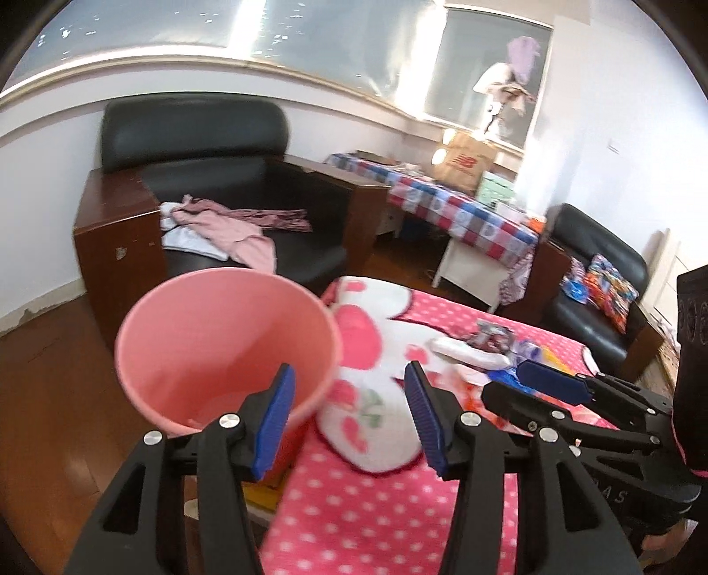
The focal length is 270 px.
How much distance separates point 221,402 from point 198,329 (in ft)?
0.436

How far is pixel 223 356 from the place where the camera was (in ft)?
1.166

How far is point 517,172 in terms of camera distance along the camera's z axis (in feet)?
4.948

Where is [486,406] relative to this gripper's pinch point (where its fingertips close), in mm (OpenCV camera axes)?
(75, 24, 0)

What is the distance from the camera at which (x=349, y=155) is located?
160.5cm

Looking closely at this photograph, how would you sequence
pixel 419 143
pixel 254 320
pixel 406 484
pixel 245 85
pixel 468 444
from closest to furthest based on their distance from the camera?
pixel 468 444
pixel 406 484
pixel 254 320
pixel 245 85
pixel 419 143

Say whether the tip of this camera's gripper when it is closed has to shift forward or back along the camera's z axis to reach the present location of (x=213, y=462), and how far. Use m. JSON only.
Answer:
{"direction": "back", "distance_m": 0.074}

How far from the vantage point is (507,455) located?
63mm

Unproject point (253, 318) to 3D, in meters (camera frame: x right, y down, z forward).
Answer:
(-0.129, 0.023, 0.342)

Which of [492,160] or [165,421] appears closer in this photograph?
[165,421]

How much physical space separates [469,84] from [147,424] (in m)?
2.617

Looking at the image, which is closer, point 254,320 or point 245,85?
point 254,320

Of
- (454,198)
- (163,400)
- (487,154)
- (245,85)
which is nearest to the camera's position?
(163,400)

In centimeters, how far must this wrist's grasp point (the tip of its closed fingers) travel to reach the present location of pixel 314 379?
13.9

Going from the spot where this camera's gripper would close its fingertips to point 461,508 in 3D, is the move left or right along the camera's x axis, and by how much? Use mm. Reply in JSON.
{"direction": "right", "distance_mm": 25}

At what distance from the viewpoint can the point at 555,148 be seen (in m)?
1.181

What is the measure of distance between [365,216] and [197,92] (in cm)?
87.8

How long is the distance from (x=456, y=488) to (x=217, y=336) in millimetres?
332

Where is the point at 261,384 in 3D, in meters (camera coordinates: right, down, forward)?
(-0.142, 0.132, 0.398)

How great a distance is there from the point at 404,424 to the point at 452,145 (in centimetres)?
174.2

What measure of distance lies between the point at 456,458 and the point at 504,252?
52.30 inches

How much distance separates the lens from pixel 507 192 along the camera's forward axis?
4.281 ft

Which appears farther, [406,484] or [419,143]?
[419,143]

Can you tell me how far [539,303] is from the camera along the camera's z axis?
3.465ft

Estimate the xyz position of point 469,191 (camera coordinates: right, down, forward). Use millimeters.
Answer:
(722, -671, 1479)

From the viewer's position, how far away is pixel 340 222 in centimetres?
82.2

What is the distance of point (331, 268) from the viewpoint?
2.636 ft
